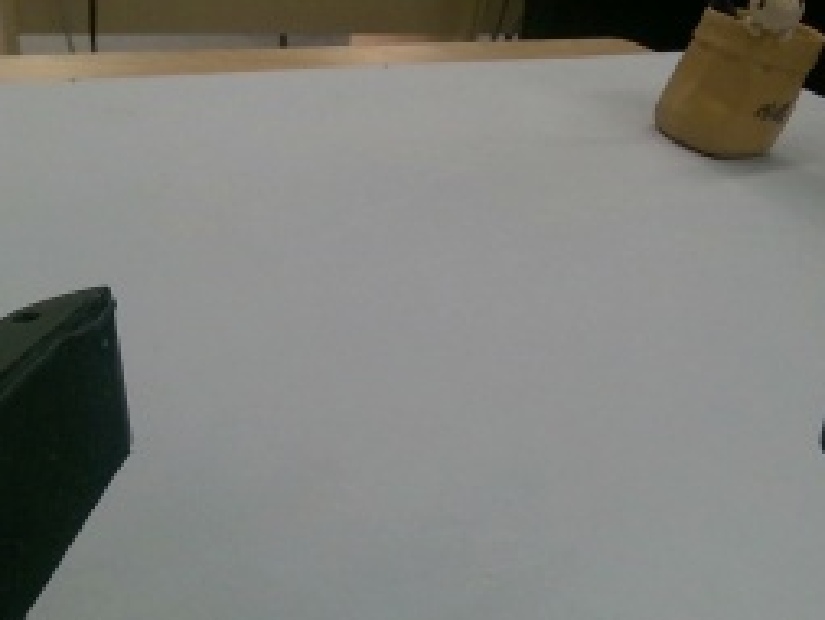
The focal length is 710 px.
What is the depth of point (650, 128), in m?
0.460
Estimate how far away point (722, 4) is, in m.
0.418
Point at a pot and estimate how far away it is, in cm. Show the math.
Location: (735, 79)
Endpoints: (681, 53), (795, 110)
Size in the image = sqrt((795 - 681)**2 + (110 - 53)**2) = 127 px
Real size ~ 7.9 cm
Distance from the camera = focal length * real size / size in the image = 710 * 7.9 / 127 = 44.2 cm
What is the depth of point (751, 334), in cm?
27.8
